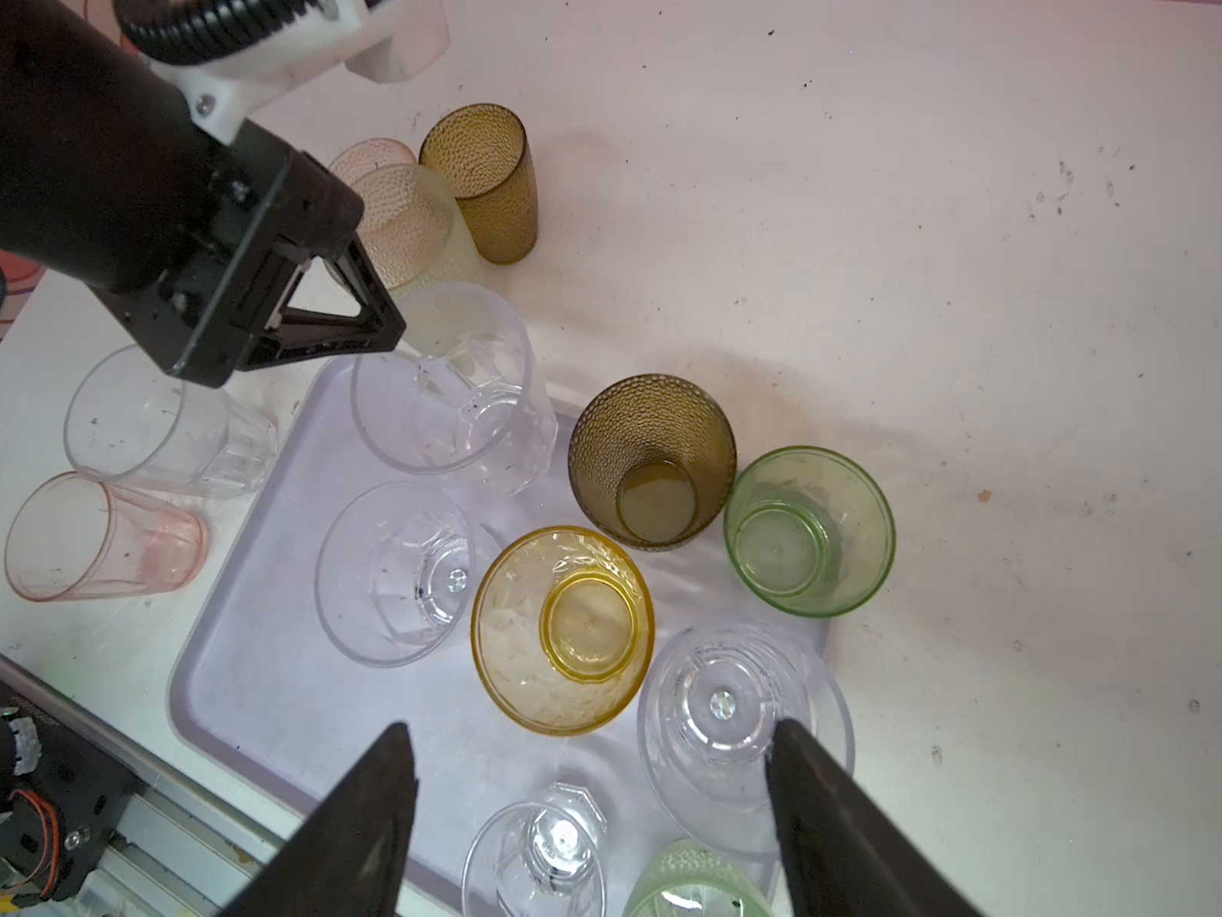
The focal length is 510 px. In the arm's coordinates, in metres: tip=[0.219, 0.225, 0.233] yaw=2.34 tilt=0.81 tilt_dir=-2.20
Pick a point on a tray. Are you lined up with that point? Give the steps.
Tray: pixel (279, 704)
Where the gripper would land if lowered straight down: (633, 690)
Gap right in the picture ≈ -0.236 m
Gap up in the picture ≈ -0.017 m
Picture right, in the arm's axes = (cos(yaw), sin(yaw)) = (cos(2.34), sin(2.34)) = (-0.696, 0.718)
Picture up, in the arm's axes = (-sin(yaw), cos(yaw)) = (-0.718, -0.696)
Move = gap right * picture right + gap up * picture up = -0.236 * (-0.696, 0.718) + (-0.017) * (-0.718, -0.696) = (0.176, -0.158) m
New position = tip + move = (0.219, 0.225) + (0.176, -0.158) = (0.395, 0.067) m
Length of the move = sqrt(0.176^2 + (-0.158)^2) = 0.237 m
Lined up (within 0.02 m)? 0.237 >= 0.02, so no
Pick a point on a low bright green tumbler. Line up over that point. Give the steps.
Low bright green tumbler: pixel (809, 517)
Where the gripper would land if lowered straight down: (633, 690)
Gap right in the picture ≈ 0.099 m
Gap up in the picture ≈ 0.081 m
Picture right, in the arm's axes = (cos(yaw), sin(yaw)) = (cos(2.34), sin(2.34)) = (-0.696, 0.718)
Picture up, in the arm's axes = (-sin(yaw), cos(yaw)) = (-0.718, -0.696)
Move = gap right * picture right + gap up * picture up = 0.099 * (-0.696, 0.718) + 0.081 * (-0.718, -0.696) = (-0.127, 0.015) m
New position = tip + move = (0.219, 0.225) + (-0.127, 0.015) = (0.092, 0.240) m
Length of the move = sqrt((-0.127)^2 + 0.015^2) = 0.128 m
Lined up before the move (within 0.02 m)? 0.128 >= 0.02, so no
